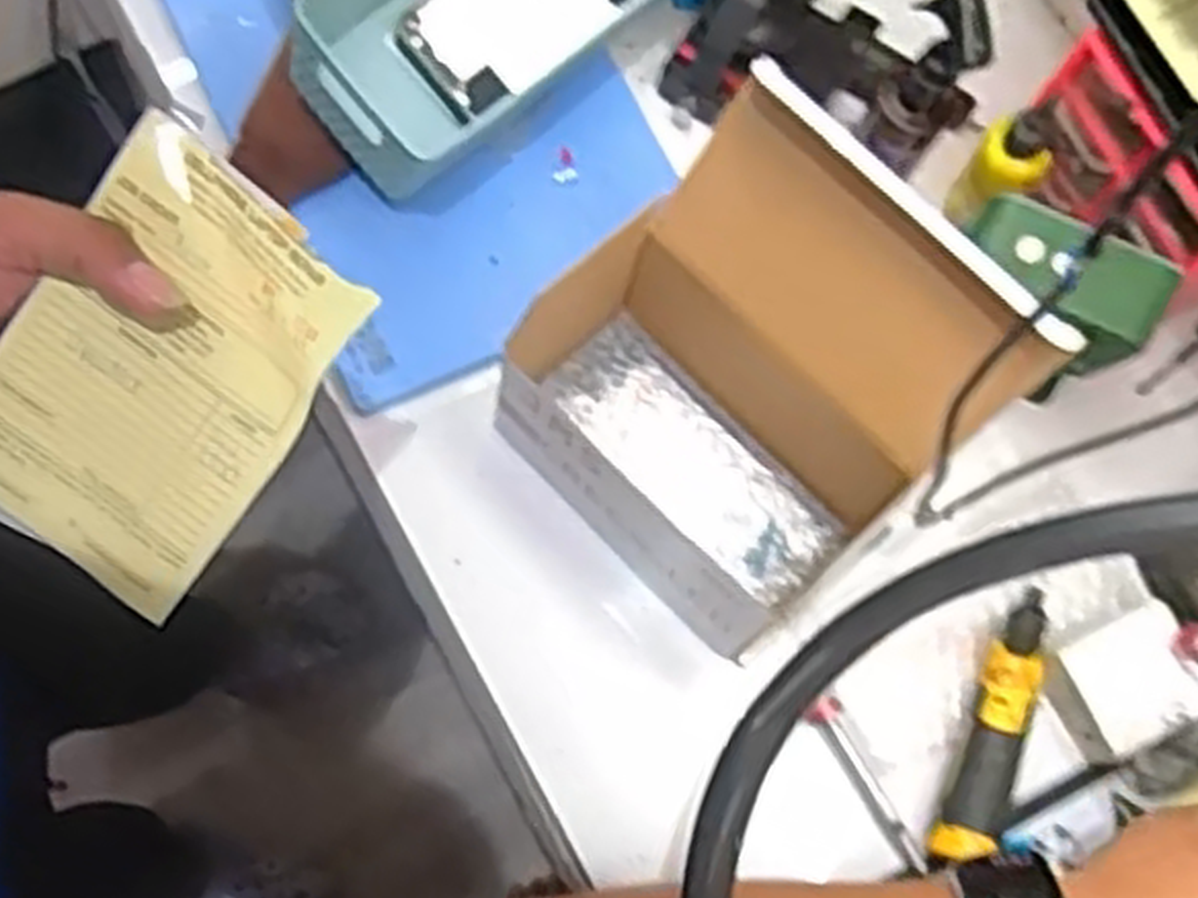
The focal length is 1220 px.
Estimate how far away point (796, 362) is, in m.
0.503
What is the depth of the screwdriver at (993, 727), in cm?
61.1
